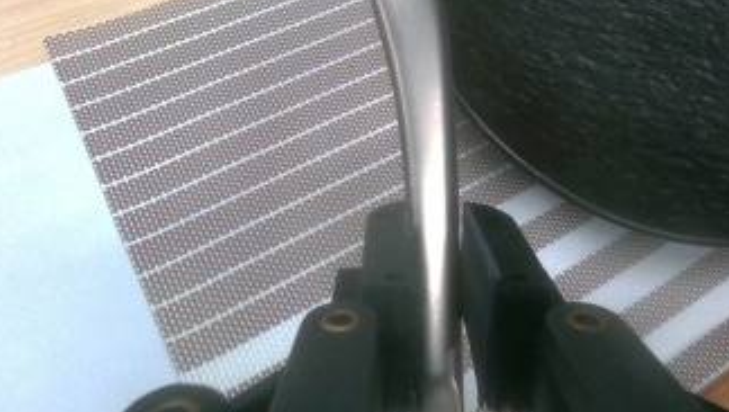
Prompt: Pixel <181, 316> or the dark textured plate at <678, 79>, which one's closer?
Response: Pixel <181, 316> is in front.

Prompt: Pixel <727, 311> or pixel <527, 19>, which one's closer?
Response: Pixel <727, 311> is in front.

Prompt: Pixel <286, 73> or pixel <667, 298>, which one's closer?
Response: Pixel <667, 298> is in front.

Prompt: How far off is pixel <358, 201> from whoever took this picture?
Response: Maybe 7.2in.

